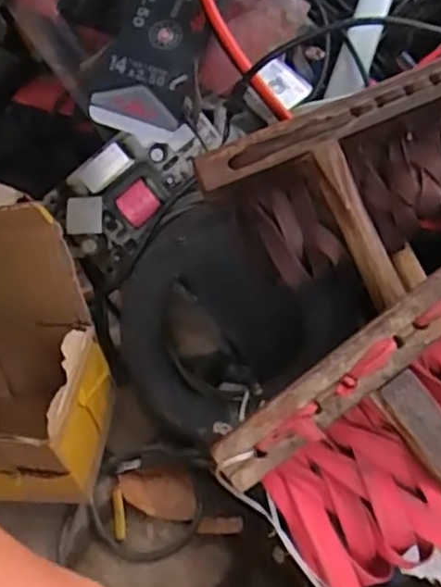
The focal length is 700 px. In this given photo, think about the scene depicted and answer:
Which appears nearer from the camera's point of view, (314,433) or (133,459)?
(314,433)

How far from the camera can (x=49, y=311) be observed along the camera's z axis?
1.543 feet

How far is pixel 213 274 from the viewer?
0.504 metres

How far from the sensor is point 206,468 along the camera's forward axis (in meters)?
0.512

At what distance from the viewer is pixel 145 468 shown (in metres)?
0.512

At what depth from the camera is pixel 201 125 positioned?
0.571 meters

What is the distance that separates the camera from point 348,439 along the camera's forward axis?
0.391 meters

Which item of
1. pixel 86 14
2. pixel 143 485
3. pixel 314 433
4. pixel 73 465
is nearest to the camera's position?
pixel 314 433

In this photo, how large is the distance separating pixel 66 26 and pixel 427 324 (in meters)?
0.447

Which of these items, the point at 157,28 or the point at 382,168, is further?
the point at 157,28

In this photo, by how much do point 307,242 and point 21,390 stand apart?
9.55 inches

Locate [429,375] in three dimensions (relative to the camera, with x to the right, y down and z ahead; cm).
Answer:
(11.6, 4.5, 40.5)

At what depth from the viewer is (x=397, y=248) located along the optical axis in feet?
1.474

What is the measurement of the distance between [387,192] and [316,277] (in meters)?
0.070

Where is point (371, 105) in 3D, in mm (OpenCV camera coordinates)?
(95, -119, 445)

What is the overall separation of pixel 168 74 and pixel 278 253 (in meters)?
0.176

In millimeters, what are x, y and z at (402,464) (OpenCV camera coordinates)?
(96, 90, 388)

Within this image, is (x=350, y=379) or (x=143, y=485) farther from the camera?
(x=143, y=485)

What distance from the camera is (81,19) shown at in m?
0.628

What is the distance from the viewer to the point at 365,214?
17.45 inches

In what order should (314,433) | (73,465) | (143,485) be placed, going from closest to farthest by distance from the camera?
(314,433), (73,465), (143,485)

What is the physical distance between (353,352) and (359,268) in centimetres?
9.3

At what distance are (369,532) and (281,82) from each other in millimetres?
360
